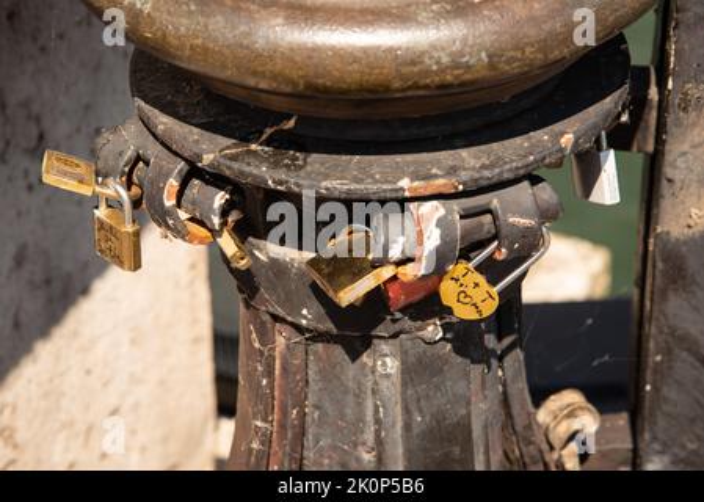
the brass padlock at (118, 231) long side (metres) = 0.06
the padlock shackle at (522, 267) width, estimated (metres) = 0.03
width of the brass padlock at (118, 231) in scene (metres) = 0.03
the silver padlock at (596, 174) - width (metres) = 0.03
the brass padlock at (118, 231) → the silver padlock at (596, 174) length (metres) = 0.33
